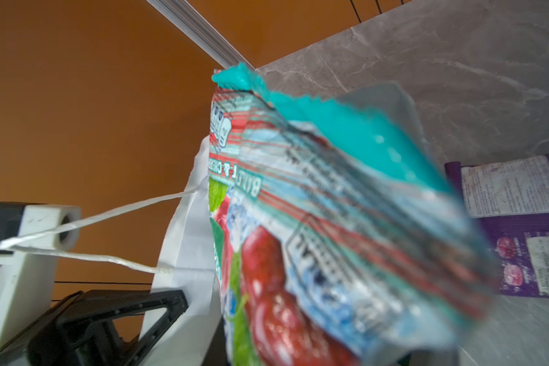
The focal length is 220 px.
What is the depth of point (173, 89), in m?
0.556
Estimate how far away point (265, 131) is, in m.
0.067
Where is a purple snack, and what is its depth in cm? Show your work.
Location: (511, 203)
Edge pixels: (507, 162), (507, 294)
Apparent span = 294 - 162 = 132 px
Real span ≈ 12.4 cm
Distance = focal length × real span / apparent span = 220 × 12.4 / 132 = 20.7 cm
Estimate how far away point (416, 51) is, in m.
0.343
